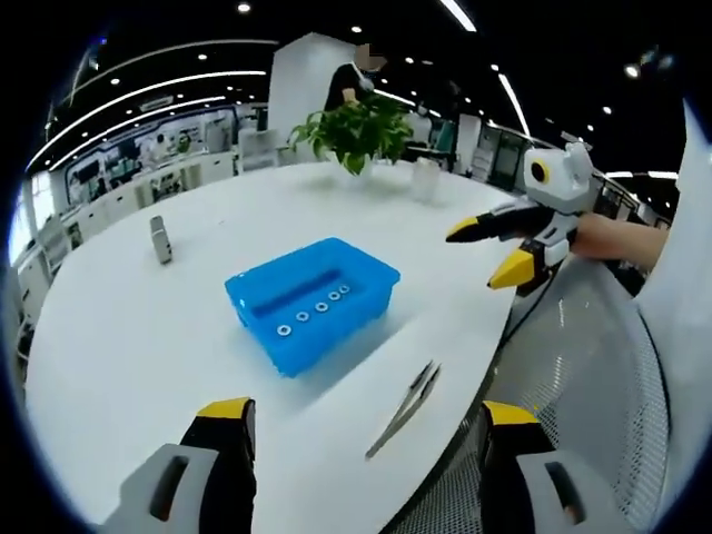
How far off is the spot at (508, 309) from whoever took this picture? A rough figure will do.
Somewhere near 325mm.
does the camera sit more than 230mm from the spot at (401, 305)
Yes.
So how far away from us is the spot at (344, 205) in this picture? A rough figure will do.
The depth is 589mm.
How distant is the container at (335, 335) from the spot at (565, 312)? A rough figure will do.
I'd say 285mm.
